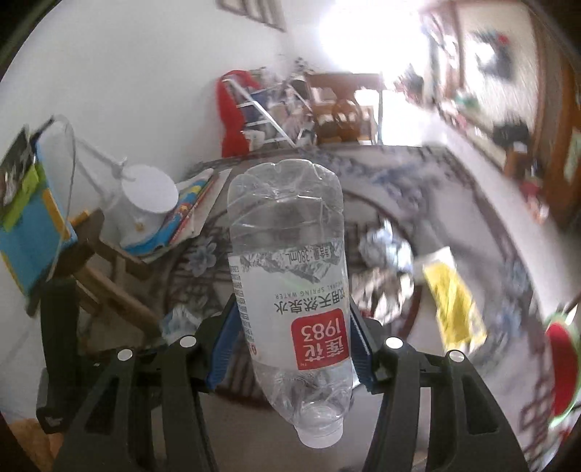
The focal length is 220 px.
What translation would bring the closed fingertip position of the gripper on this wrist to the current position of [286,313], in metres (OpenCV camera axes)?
(-0.003, -0.009, -0.042)

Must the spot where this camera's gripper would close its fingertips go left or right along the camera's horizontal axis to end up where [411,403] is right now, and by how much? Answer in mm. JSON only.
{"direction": "right", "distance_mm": 35}

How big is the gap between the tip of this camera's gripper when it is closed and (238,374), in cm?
18.9

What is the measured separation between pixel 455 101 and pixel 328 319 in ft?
13.037

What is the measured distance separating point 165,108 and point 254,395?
0.821 meters

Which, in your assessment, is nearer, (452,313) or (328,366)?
(328,366)

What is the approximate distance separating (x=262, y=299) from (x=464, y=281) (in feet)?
1.005

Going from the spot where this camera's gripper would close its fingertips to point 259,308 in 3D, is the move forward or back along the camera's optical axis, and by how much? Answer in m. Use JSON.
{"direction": "back", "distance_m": 0.039}

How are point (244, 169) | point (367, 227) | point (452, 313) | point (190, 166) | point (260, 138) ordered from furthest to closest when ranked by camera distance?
point (260, 138) > point (190, 166) > point (244, 169) > point (367, 227) > point (452, 313)

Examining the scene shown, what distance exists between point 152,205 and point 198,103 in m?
0.582

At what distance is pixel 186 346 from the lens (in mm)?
73

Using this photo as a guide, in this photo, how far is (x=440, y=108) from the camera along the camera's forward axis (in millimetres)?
2664

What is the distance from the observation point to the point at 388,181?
16.97 inches

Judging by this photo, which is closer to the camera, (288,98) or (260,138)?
(260,138)

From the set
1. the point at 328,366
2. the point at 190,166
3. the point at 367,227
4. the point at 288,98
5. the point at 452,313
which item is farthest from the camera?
the point at 288,98

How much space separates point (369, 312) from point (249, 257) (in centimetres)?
21.4

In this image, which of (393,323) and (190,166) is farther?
(190,166)

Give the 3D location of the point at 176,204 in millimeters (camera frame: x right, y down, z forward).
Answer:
(-264, -91, 466)

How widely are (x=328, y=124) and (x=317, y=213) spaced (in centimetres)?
118.8

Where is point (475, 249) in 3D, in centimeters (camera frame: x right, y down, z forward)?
(30.2, 0.8, 27.1)

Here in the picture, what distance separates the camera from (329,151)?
0.578 m

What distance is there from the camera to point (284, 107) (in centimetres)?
124.5

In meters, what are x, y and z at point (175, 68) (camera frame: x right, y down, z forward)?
(-0.418, -0.639, 0.541)

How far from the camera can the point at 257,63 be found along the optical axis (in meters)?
1.202

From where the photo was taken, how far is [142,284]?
38.3 centimetres

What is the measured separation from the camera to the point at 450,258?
0.842 ft

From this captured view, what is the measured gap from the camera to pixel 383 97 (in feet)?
2.805
